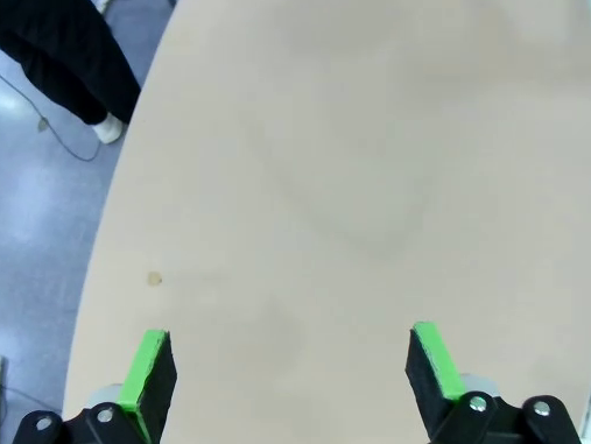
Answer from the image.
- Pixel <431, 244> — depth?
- It's about 41.2 centimeters away.
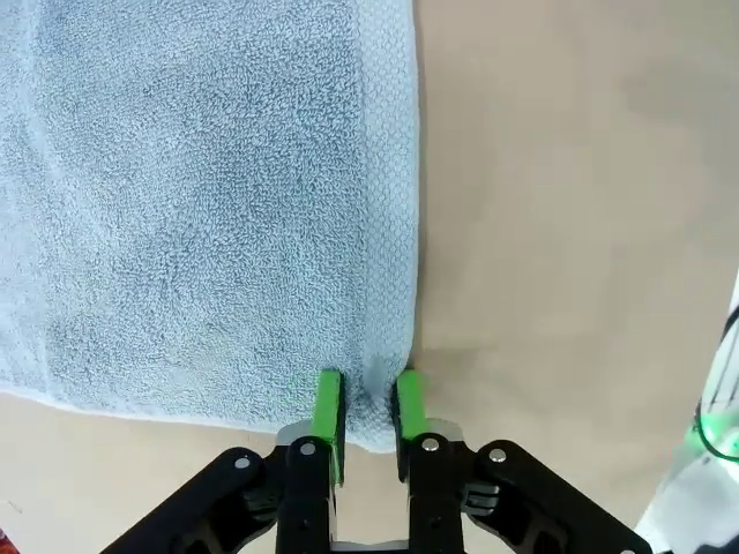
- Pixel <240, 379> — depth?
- It's about 16.1 centimeters away.
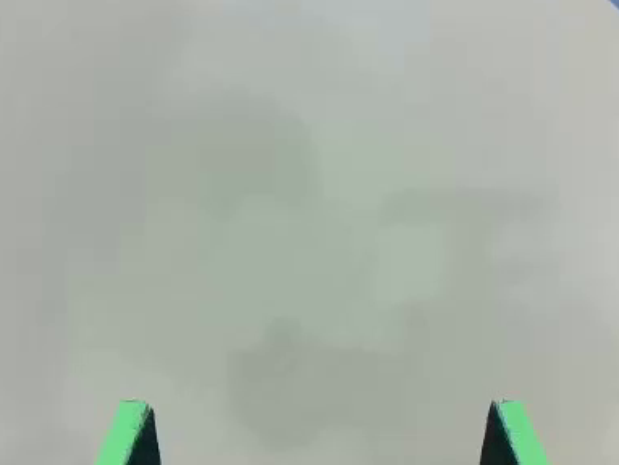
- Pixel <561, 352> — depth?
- It's about 28.5 centimeters away.
